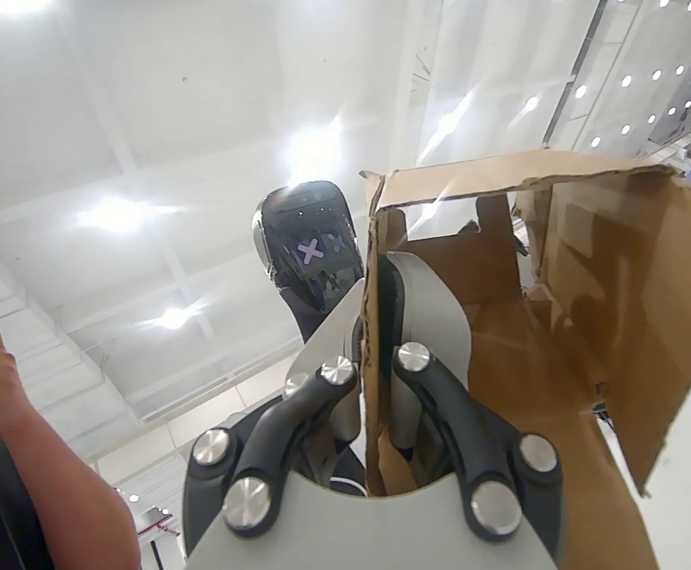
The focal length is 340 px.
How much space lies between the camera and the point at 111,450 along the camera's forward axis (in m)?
4.72

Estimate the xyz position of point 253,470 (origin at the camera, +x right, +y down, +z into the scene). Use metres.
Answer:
(-0.017, 0.035, 0.064)

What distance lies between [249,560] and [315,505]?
0.044 feet

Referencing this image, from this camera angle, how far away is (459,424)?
0.223 ft

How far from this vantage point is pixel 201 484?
0.07m

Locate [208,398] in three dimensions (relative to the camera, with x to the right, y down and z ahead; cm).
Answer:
(-197.8, 166.4, 508.8)

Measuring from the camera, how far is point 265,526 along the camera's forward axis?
0.06 m

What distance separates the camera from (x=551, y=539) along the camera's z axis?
0.05 metres

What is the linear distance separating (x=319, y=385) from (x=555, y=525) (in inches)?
2.08

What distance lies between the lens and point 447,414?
0.232 ft

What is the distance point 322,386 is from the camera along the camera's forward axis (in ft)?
0.27

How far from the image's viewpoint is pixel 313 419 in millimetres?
76

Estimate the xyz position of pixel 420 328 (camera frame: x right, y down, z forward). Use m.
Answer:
(0.023, 0.012, 0.096)

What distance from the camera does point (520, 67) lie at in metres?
4.09
